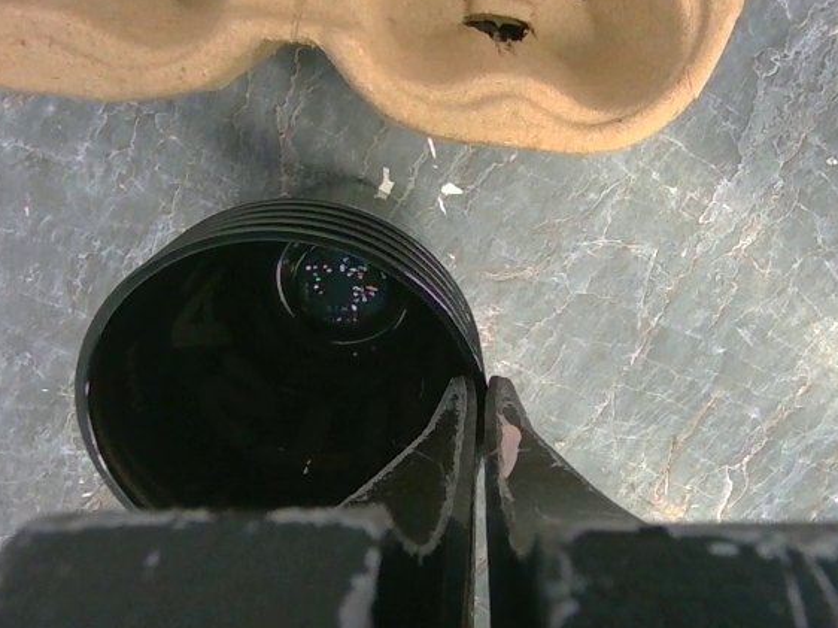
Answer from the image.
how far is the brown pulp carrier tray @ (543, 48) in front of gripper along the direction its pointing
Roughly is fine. 10 centimetres.
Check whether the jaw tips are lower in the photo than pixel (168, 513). No.
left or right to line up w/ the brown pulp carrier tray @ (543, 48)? Right.
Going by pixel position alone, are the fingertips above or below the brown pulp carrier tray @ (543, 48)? Below.
